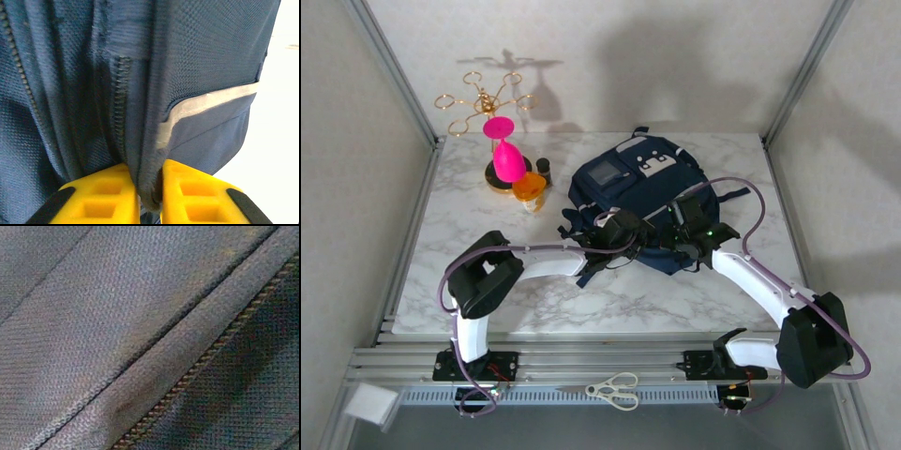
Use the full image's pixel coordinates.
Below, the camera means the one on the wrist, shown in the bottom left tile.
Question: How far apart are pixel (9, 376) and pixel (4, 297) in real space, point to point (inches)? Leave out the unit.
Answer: 0.7

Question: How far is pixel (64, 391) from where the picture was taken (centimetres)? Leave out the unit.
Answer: 9.2

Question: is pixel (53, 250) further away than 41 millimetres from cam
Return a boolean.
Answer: true

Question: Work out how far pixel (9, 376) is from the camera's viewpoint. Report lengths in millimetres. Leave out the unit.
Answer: 99

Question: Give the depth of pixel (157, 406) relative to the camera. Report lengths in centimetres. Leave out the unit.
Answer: 9.3

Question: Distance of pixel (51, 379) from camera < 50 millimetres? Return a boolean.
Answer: false

